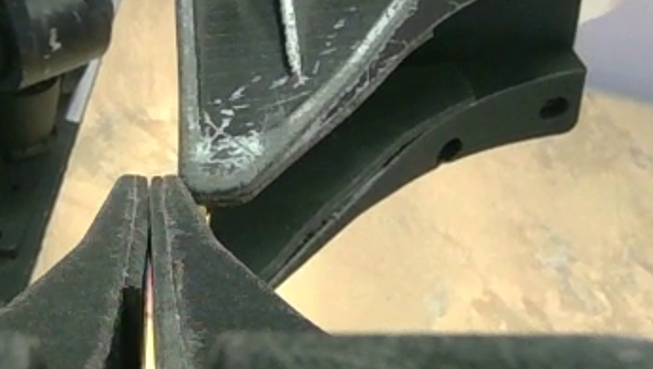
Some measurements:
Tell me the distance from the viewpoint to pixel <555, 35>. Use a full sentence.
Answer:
The distance between the camera and pixel <555, 35> comes out to 227 mm.
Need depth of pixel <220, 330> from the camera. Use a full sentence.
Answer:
In this image, the depth of pixel <220, 330> is roughly 81 mm.
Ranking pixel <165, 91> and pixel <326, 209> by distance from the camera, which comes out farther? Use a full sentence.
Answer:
Looking at pixel <165, 91> and pixel <326, 209>, the one further back is pixel <165, 91>.
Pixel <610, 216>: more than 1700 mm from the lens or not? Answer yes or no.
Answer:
No
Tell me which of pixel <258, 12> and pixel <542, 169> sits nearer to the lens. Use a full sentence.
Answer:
Of pixel <258, 12> and pixel <542, 169>, the camera is closer to pixel <258, 12>.
